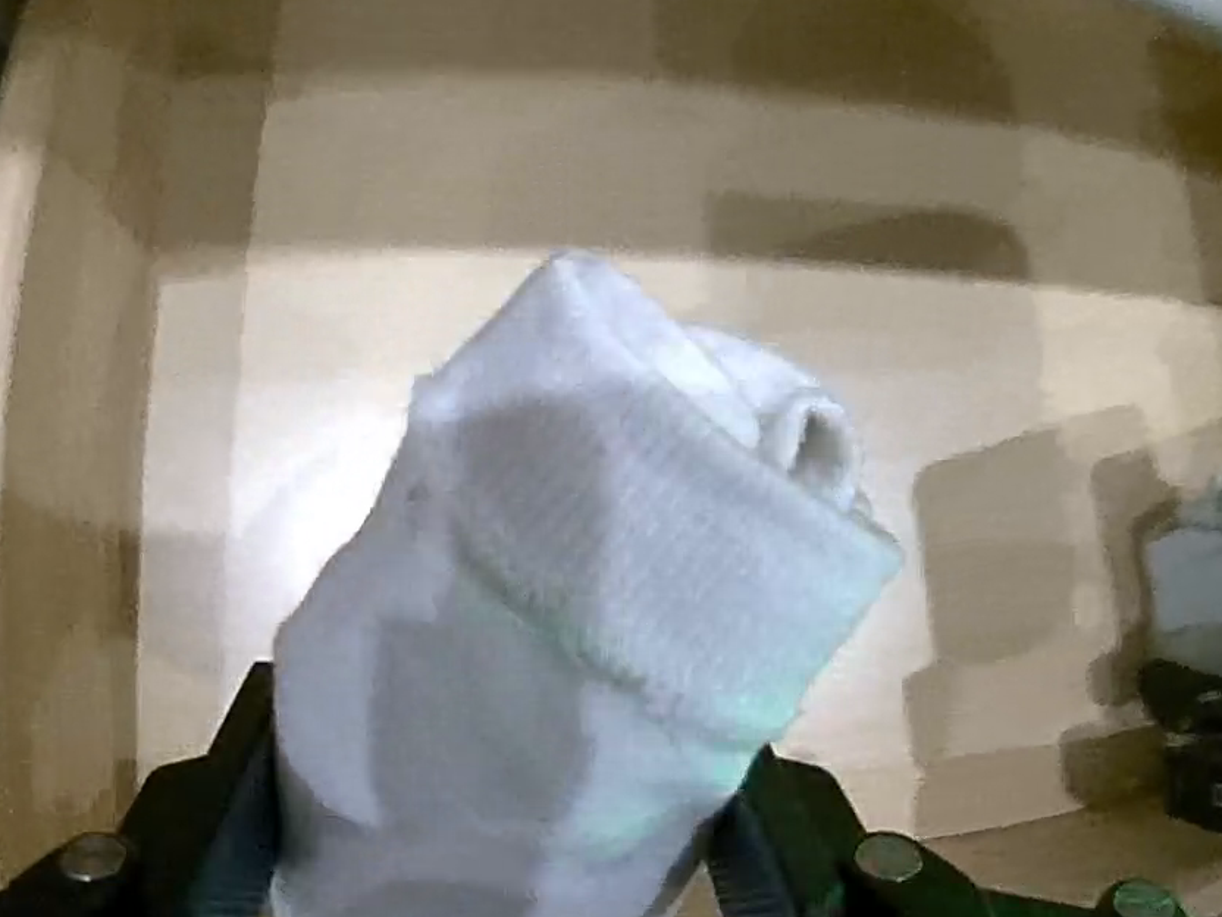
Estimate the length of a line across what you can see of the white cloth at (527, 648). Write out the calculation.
Actual size ≈ 5.0 cm
Edge pixels: (354, 536), (736, 785)
Apparent size = √((736 − 354)² + (785 − 536)²) = 456 px
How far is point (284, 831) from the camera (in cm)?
10.0
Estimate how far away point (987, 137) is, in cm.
25.1
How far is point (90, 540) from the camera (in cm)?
19.8
